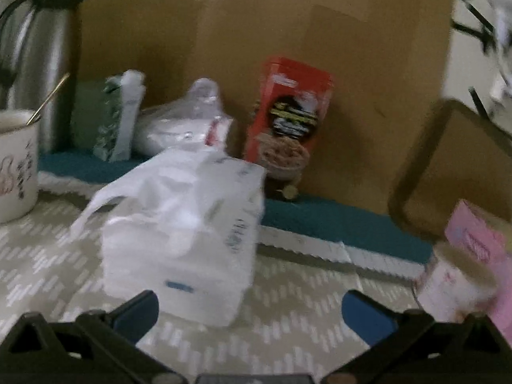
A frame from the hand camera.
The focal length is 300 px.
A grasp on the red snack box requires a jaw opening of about 77 mm.
